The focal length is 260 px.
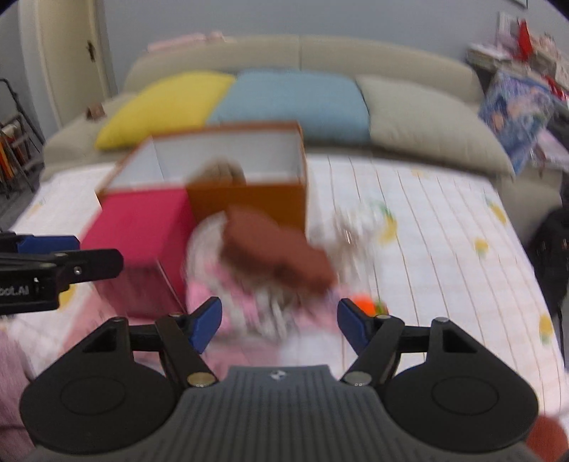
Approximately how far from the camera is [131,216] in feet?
0.83

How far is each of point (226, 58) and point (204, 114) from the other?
67.3 cm

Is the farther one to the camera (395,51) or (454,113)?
(395,51)

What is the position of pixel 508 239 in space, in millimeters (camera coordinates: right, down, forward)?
(426, -1, 367)

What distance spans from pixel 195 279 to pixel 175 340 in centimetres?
19.8

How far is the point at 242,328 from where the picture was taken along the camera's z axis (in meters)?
0.24

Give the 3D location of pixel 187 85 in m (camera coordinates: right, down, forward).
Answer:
(-0.293, -0.485, 0.701)

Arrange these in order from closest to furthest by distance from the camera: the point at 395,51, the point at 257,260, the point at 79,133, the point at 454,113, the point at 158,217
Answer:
1. the point at 257,260
2. the point at 158,217
3. the point at 454,113
4. the point at 79,133
5. the point at 395,51

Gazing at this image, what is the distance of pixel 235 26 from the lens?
103.1cm

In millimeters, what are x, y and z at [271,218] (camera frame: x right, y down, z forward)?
(-12, -26, 319)

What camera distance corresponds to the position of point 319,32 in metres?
1.02

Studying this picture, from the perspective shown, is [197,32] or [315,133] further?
[197,32]

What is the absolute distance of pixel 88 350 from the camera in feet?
0.19

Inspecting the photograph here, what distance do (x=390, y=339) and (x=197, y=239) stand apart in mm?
249

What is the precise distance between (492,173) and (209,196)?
689 mm

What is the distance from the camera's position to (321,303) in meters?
0.28

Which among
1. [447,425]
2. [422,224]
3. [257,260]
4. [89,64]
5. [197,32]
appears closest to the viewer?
[447,425]

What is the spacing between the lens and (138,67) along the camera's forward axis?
105.2 cm

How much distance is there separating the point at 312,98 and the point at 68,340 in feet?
2.25

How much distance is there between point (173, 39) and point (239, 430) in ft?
5.40

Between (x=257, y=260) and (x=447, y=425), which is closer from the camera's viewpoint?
(x=447, y=425)

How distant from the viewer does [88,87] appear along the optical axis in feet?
6.09

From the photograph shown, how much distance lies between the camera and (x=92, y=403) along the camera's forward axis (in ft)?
0.13
